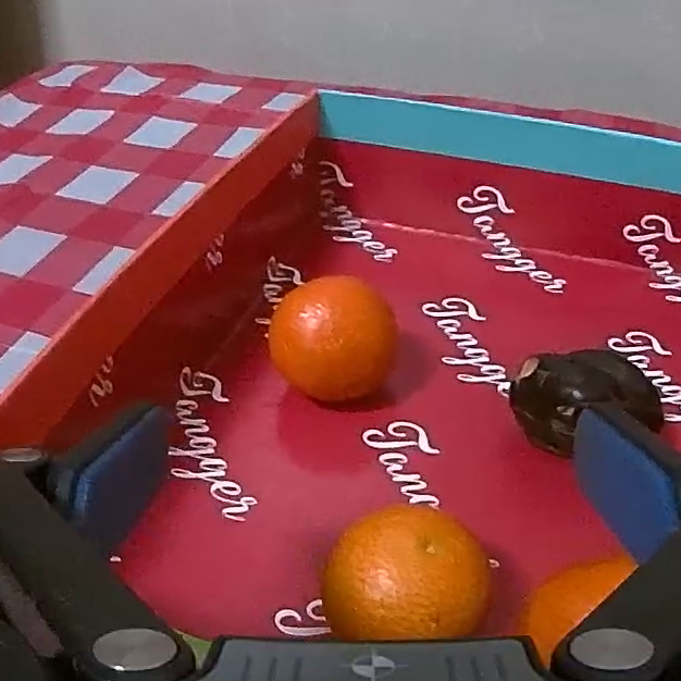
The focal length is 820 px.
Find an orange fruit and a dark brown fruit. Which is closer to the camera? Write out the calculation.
Orange fruit: pixel (407, 574), depth ≈ 16.2 cm
Dark brown fruit: pixel (552, 388), depth ≈ 22.0 cm
Compare the depths: 16.2 < 22.0
Answer: orange fruit
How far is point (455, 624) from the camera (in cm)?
16.0
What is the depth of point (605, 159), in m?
0.309
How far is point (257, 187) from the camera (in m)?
0.295
